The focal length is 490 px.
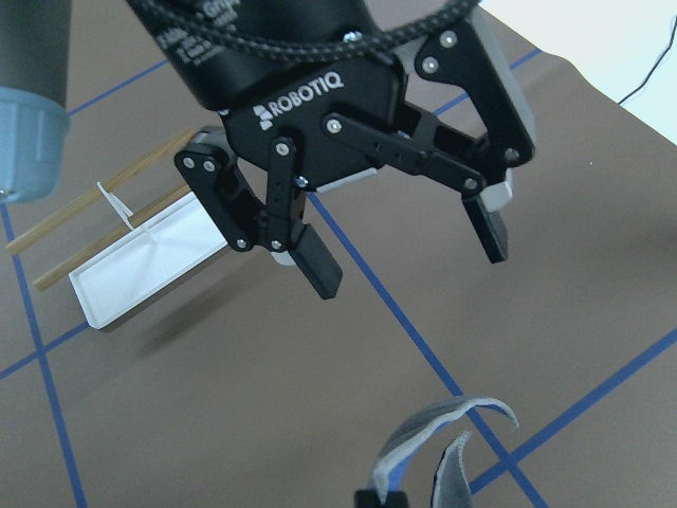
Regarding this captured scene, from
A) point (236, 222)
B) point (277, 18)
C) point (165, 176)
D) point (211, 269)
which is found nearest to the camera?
point (277, 18)

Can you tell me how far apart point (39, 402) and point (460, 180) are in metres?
0.603

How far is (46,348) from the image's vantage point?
62.3cm

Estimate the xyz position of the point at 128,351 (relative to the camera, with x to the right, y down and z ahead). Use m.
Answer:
(-0.259, 0.122, 0.599)

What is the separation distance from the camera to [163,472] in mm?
522

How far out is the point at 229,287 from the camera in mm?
617

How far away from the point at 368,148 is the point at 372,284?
398 mm

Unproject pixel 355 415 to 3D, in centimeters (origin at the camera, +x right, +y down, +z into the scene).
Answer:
(1.7, 17.1, 51.5)

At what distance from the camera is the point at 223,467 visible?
1.686ft

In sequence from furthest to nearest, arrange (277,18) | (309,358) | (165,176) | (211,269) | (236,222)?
(165,176) > (211,269) > (309,358) > (236,222) > (277,18)

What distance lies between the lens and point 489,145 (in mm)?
194

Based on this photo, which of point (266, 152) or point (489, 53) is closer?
point (489, 53)

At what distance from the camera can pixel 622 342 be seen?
1.647 ft

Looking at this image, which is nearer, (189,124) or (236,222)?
(236,222)

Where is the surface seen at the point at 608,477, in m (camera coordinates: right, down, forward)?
(0.247, 0.207, 0.448)

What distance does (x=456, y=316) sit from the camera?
21.50 inches

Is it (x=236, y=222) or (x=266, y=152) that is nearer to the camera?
(x=266, y=152)

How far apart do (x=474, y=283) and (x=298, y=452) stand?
0.876 ft

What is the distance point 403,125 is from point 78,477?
546 mm

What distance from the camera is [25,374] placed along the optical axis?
609 millimetres

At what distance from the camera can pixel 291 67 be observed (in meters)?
0.183

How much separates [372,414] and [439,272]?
0.179 m

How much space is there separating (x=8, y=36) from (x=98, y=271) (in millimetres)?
511
